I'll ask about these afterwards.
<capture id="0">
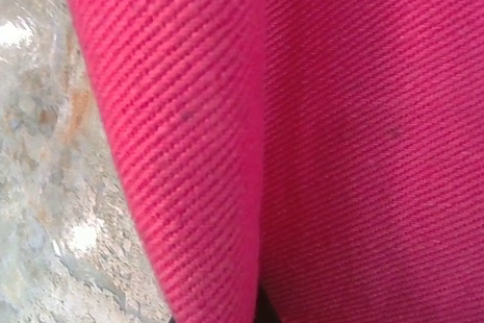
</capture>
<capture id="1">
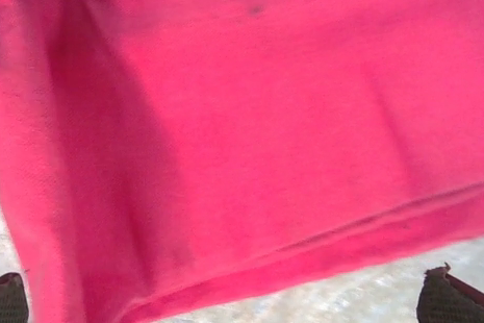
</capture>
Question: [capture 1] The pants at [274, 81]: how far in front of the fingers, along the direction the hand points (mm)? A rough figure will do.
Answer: 164

